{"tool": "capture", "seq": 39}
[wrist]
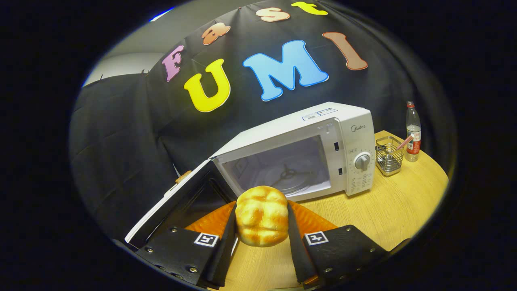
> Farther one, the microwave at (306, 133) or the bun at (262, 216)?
the microwave
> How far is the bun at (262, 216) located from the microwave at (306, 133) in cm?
about 18.5 centimetres
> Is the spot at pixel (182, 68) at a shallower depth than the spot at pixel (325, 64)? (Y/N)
N
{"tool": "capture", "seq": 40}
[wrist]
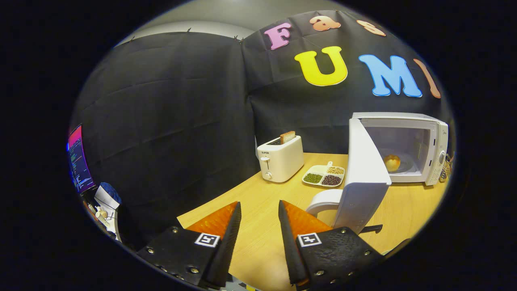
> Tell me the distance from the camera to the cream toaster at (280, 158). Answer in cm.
about 44.7 centimetres
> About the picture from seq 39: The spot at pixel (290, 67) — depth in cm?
about 47.9 centimetres
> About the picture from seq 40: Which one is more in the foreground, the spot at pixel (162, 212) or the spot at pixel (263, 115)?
the spot at pixel (162, 212)
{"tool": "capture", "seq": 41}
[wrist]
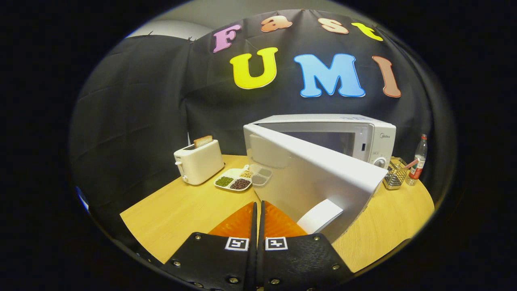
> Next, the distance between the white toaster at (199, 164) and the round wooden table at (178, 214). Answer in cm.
about 23.6 centimetres
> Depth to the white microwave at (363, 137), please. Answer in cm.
about 24.0 centimetres
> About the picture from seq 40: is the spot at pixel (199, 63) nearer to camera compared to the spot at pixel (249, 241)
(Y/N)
N
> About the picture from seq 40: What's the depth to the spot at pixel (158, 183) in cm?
about 53.9 centimetres
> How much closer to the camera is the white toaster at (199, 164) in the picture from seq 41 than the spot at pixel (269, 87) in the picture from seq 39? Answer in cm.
8.0 centimetres
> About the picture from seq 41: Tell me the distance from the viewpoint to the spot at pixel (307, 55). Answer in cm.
about 48.7 centimetres
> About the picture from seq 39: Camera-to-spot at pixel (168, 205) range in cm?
about 16.0 centimetres
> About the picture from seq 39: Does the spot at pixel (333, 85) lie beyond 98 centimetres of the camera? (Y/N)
N
